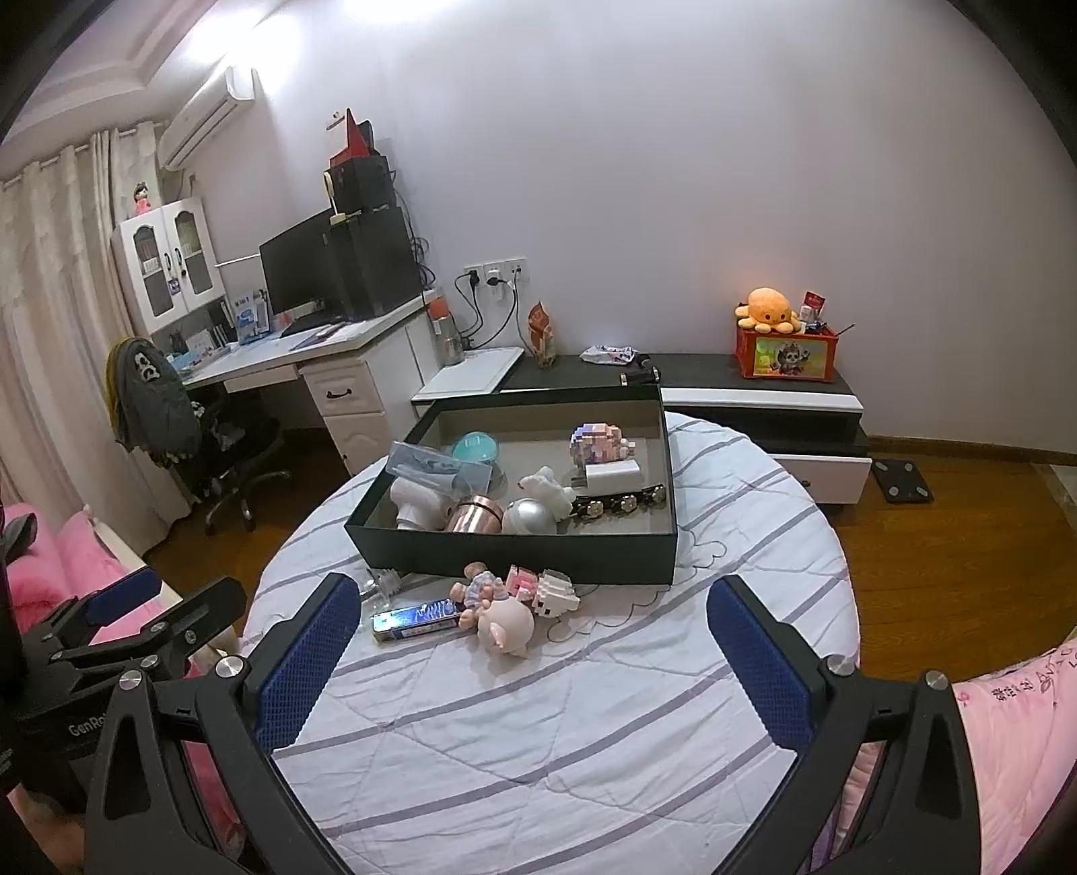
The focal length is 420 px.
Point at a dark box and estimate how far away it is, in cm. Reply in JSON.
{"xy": [633, 548], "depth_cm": 28.1}
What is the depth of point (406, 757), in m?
0.212
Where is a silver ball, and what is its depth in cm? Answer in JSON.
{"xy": [525, 517], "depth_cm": 33.0}
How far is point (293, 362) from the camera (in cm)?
122.7
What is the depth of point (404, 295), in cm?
136.8
